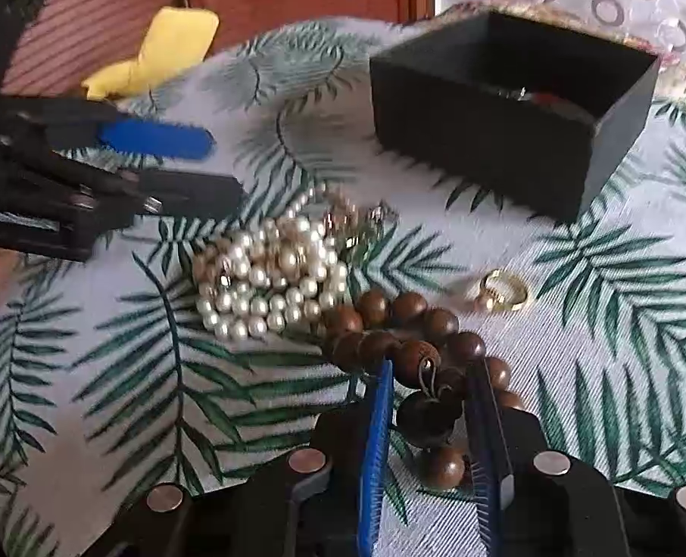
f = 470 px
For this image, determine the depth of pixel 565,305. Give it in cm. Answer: 17.2
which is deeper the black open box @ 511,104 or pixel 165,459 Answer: black open box @ 511,104
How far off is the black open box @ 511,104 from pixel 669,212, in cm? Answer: 10.7
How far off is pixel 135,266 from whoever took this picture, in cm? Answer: 22.7
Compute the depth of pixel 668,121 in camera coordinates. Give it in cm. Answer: 25.7
